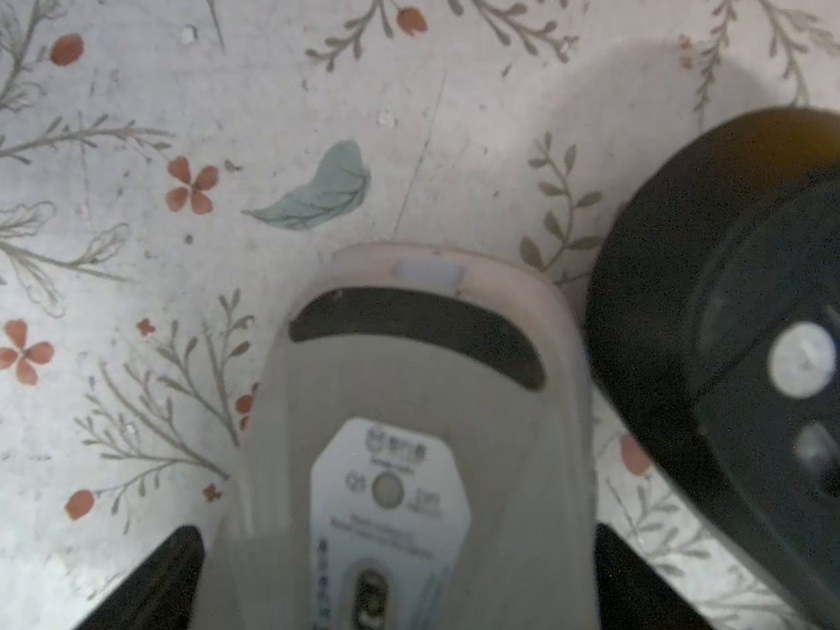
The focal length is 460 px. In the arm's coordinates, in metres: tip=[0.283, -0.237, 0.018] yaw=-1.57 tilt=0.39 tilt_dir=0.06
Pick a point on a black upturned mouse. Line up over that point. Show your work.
Black upturned mouse: at (818, 376)
Going straight down, the gripper lands at: (386, 522)
Error right in the picture ≈ 0.063 m
Error up in the picture ≈ 0.041 m
Picture right, in the arm's axes = (cos(yaw), sin(yaw)) = (cos(-1.57), sin(-1.57)) = (0.001, -1.000)
Picture up, in the arm's axes = (-sin(yaw), cos(yaw)) = (1.000, 0.001)
Move = error right × picture right + error up × picture up = 0.063 × (0.001, -1.000) + 0.041 × (1.000, 0.001) = (0.041, -0.063) m
Goal = tip + move = (0.283, -0.237) + (0.041, -0.063) = (0.324, -0.300) m
Length of the move = √(0.041² + (-0.063)²) = 0.075 m
Lined up already (within 0.02 m)? 0.075 ≥ 0.02, so no
